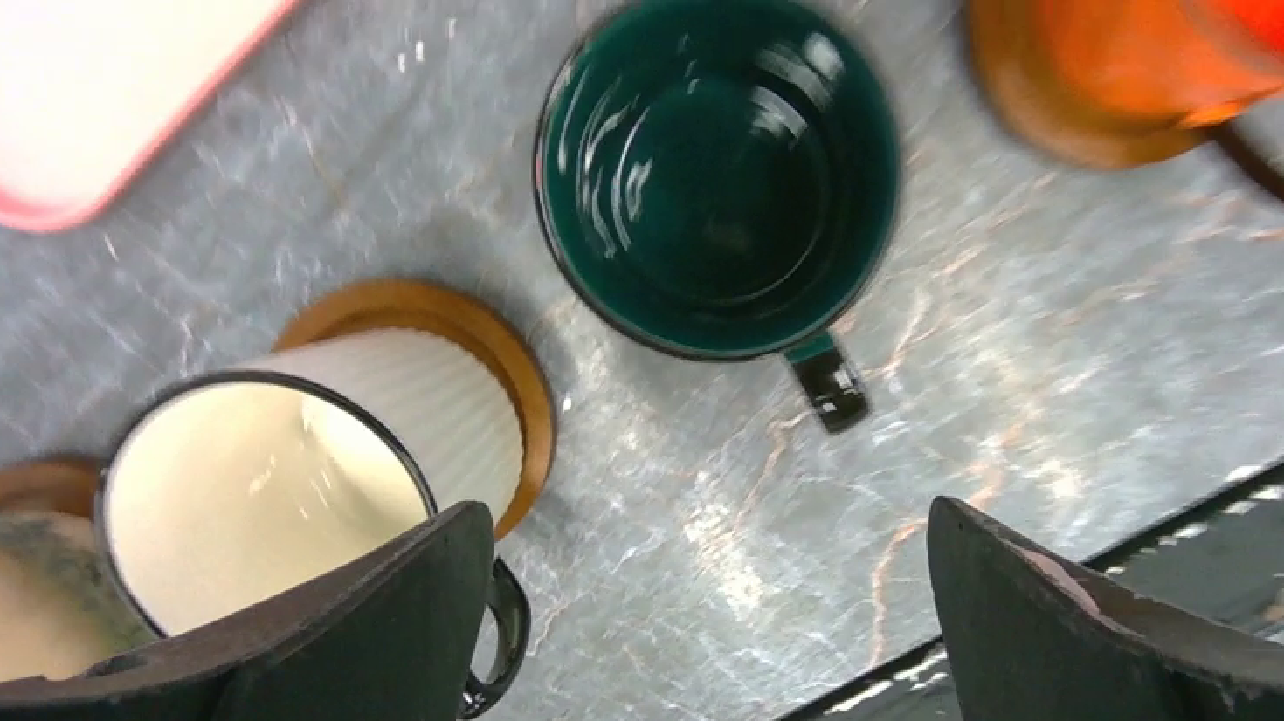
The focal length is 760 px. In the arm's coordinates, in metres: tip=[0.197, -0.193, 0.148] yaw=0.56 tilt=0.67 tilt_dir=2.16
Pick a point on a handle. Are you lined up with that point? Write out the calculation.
Handle: at (830, 383)
Where the gripper would land if it went straight down: (717, 393)
Gap right in the picture ≈ 0.043 m
Gap up in the picture ≈ 0.004 m
Picture right, in the arm's axes = (cos(yaw), sin(yaw)) = (cos(0.56), sin(0.56)) = (0.847, 0.531)
Picture up, in the arm's axes = (-sin(yaw), cos(yaw)) = (-0.531, 0.847)
Move = gap right × picture right + gap up × picture up = 0.043 × (0.847, 0.531) + 0.004 × (-0.531, 0.847) = (0.034, 0.026) m
Target = tip + move = (0.197, -0.193) + (0.034, 0.026) = (0.231, -0.167) m
Length of the move = √(0.034² + 0.026²) = 0.043 m
Lined up (within 0.02 m)? 0.043 ≥ 0.02, so no
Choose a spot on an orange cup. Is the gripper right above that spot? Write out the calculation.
Orange cup: at (1122, 79)
Where the gripper would land if it went straight down: (717, 393)
Gap right in the picture ≈ 0.119 m
Gap up in the picture ≈ 0.102 m
Picture right, in the arm's axes = (cos(yaw), sin(yaw)) = (cos(0.56), sin(0.56)) = (0.847, 0.531)
Picture up, in the arm's axes = (-sin(yaw), cos(yaw)) = (-0.531, 0.847)
Move = gap right × picture right + gap up × picture up = 0.119 × (0.847, 0.531) + 0.102 × (-0.531, 0.847) = (0.047, 0.150) m
Target = tip + move = (0.197, -0.193) + (0.047, 0.150) = (0.244, -0.043) m
Length of the move = √(0.047² + 0.150²) = 0.157 m
Lined up (within 0.02 m)? 0.157 ≥ 0.02, so no
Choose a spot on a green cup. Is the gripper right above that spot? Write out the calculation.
Green cup: at (717, 144)
Where the gripper would land if it went straight down: (717, 393)
Gap right in the picture ≈ 0.001 m
Gap up in the picture ≈ 0.089 m
Picture right, in the arm's axes = (cos(yaw), sin(yaw)) = (cos(0.56), sin(0.56)) = (0.847, 0.531)
Picture up, in the arm's axes = (-sin(yaw), cos(yaw)) = (-0.531, 0.847)
Move = gap right × picture right + gap up × picture up = 0.001 × (0.847, 0.531) + 0.089 × (-0.531, 0.847) = (-0.046, 0.076) m
Target = tip + move = (0.197, -0.193) + (-0.046, 0.076) = (0.151, -0.117) m
Length of the move = √((-0.046)² + 0.076²) = 0.089 m
Lined up (within 0.02 m)? 0.089 ≥ 0.02, so no
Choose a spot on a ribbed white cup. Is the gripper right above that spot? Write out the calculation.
Ribbed white cup: at (304, 449)
Where the gripper would land if it went straight down: (717, 393)
Gap right in the picture ≈ -0.149 m
Gap up in the picture ≈ -0.015 m
Picture right, in the arm's axes = (cos(yaw), sin(yaw)) = (cos(0.56), sin(0.56)) = (0.847, 0.531)
Picture up, in the arm's axes = (-sin(yaw), cos(yaw)) = (-0.531, 0.847)
Move = gap right × picture right + gap up × picture up = -0.149 × (0.847, 0.531) + (-0.015) × (-0.531, 0.847) = (-0.118, -0.092) m
Target = tip + move = (0.197, -0.193) + (-0.118, -0.092) = (0.079, -0.285) m
Length of the move = √((-0.118)² + (-0.092)²) = 0.150 m
Lined up (within 0.02 m)? 0.150 ≥ 0.02, so no
